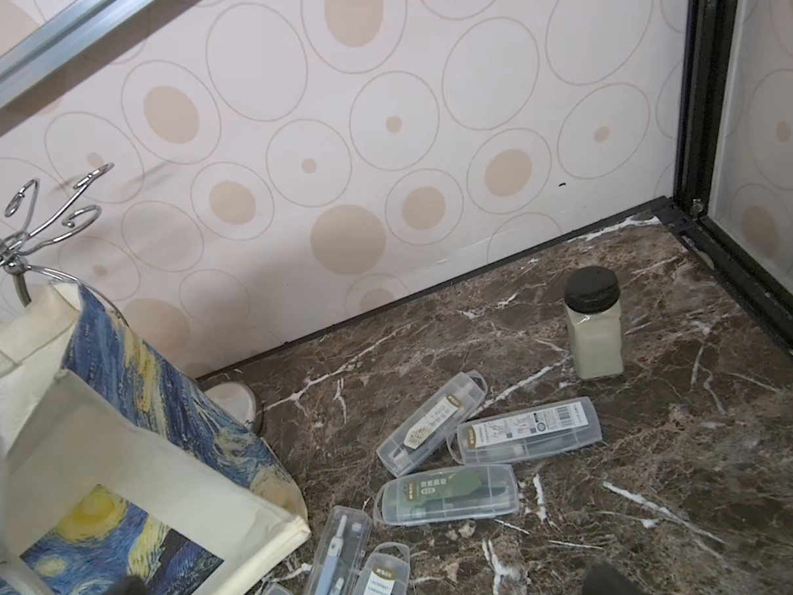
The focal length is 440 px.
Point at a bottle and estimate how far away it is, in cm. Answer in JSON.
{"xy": [591, 291], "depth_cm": 37.2}
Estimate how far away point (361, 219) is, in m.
0.586
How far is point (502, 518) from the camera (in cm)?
39.4
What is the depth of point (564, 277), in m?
0.533
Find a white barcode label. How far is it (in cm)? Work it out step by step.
Location: (565, 417)
Edge pixels: (471, 435), (584, 413)
Span in pixels = sqrt((584 - 471)^2 + (435 - 413)^2) = 115 px
Real span ≈ 10.4 cm
Distance from the camera = focal length * real span / span in pixels = 440 * 10.4 / 115 = 39.8 cm
